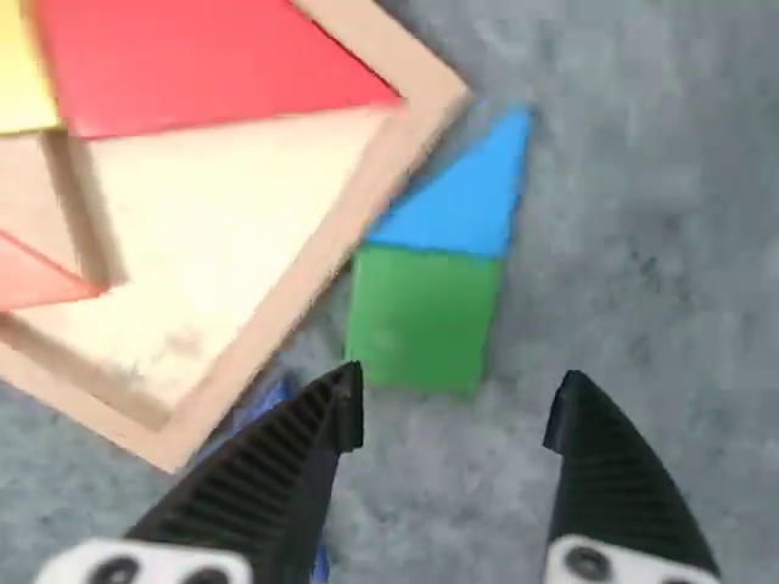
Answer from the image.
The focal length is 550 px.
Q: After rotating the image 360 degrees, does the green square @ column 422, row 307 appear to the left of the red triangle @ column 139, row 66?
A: no
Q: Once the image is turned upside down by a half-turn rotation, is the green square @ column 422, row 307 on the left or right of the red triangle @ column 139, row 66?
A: left
